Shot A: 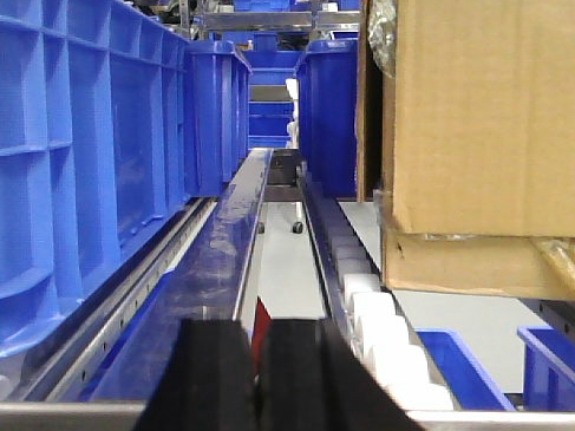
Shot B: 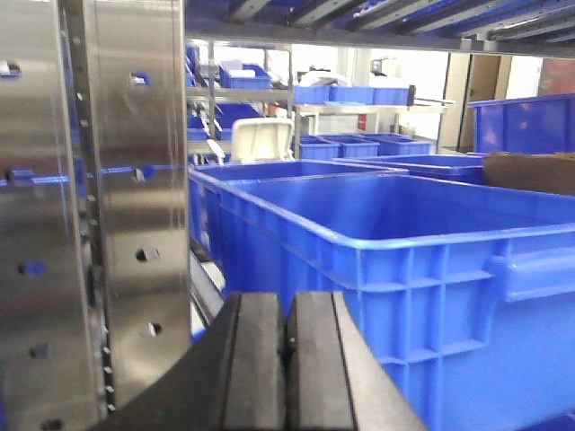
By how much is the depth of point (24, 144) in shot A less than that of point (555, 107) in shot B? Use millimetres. 893 mm
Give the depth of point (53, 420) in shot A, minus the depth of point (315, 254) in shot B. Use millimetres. -159 mm
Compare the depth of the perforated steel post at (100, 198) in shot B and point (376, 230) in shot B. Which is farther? point (376, 230) in shot B
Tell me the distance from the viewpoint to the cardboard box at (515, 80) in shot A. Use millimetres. 304 mm
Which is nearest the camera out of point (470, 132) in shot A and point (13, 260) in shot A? point (13, 260) in shot A
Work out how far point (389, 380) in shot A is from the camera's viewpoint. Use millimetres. 237 mm
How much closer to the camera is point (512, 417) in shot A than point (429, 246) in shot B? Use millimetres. 97 mm
